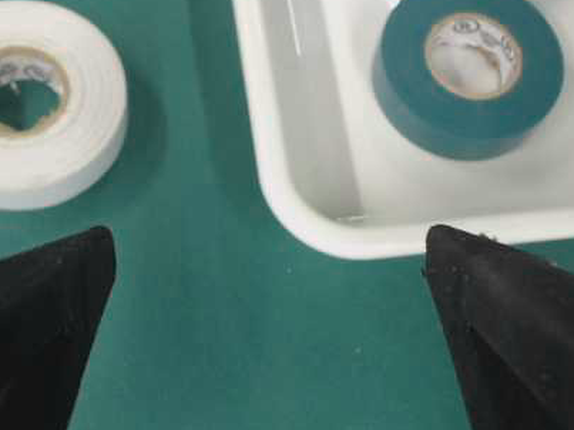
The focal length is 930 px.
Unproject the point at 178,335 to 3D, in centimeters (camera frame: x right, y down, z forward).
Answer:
(-3.7, 4.1, 31.6)

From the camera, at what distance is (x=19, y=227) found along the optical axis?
325 mm

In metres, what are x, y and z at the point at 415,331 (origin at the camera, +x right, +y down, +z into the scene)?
(0.045, 0.041, 0.326)

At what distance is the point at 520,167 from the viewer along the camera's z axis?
1.170 feet

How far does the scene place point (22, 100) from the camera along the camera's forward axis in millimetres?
343

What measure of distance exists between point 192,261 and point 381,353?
7.3 cm

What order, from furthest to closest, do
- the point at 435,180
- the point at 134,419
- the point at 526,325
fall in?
the point at 435,180 → the point at 134,419 → the point at 526,325

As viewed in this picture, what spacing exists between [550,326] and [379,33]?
0.285m

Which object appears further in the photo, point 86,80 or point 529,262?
point 86,80

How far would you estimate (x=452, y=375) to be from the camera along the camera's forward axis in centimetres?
32.1

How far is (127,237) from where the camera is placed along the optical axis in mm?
328

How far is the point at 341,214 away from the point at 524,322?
232 mm

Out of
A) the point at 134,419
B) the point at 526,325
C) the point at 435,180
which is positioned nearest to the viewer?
the point at 526,325

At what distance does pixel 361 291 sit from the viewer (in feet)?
1.082

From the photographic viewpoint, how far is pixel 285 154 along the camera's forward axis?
11.88 inches

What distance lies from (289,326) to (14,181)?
0.105 meters

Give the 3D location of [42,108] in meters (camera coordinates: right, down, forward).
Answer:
(-0.091, -0.039, 0.343)

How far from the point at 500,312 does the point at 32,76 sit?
26.1 cm

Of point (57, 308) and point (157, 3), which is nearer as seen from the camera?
point (57, 308)

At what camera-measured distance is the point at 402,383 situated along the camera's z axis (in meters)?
0.318

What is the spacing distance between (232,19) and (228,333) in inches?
5.09

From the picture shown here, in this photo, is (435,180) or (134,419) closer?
(134,419)

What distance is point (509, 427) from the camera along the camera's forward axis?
0.123 m
